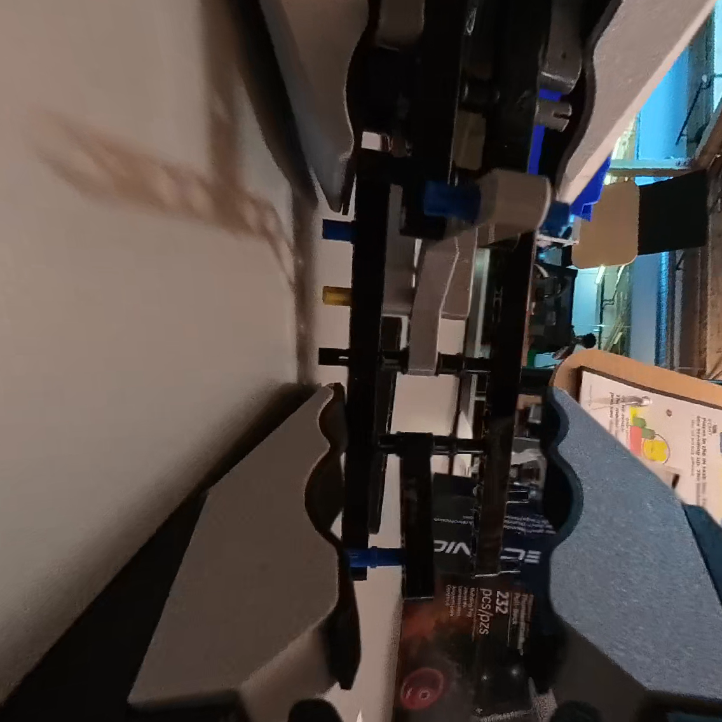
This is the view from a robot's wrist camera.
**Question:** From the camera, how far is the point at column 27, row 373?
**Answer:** 6.9 centimetres

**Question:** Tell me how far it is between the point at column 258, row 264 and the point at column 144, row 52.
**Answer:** 4.1 centimetres

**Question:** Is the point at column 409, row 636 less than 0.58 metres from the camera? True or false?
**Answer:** True

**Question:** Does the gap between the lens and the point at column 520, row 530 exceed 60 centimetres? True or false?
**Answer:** False

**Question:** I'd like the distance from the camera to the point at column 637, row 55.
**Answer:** 10.4 centimetres

